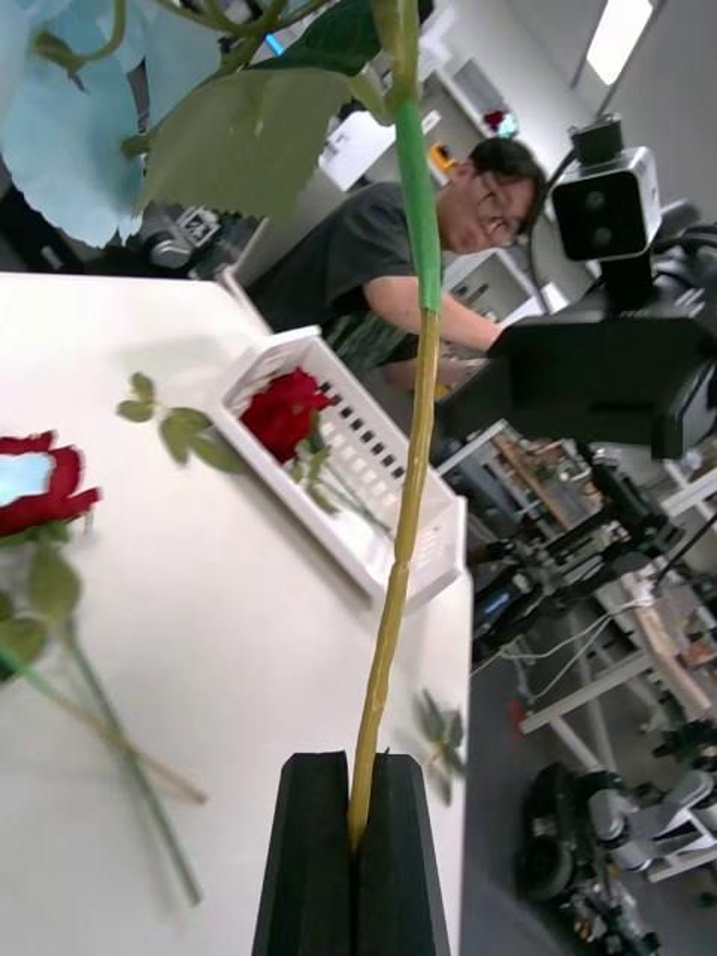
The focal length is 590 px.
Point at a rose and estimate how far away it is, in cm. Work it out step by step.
Position in the image: (283, 413)
Edge pixels: (265, 388), (309, 432)
Apparent span = √((309 − 265)² + (432 − 388)²) = 62 px
Real span ≈ 7.6 cm
Depth = focal length × real span ÷ apparent span = 590 × 7.6 ÷ 62 = 72.3 cm
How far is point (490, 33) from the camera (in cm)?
469.1
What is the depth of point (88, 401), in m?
0.56
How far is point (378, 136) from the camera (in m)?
2.71
